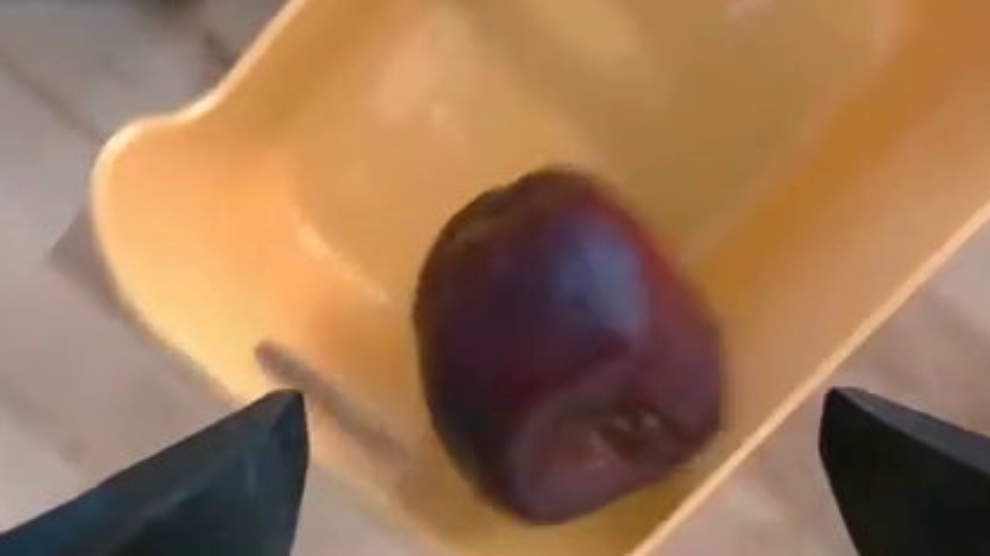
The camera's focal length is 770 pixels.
Query: Along the approach vector, what's the offset from the TCP to the dark red apple seen at 569,340?
A) 3.4 inches B) 2.0 inches C) 5.7 inches D) 1.2 inches
Result: D)
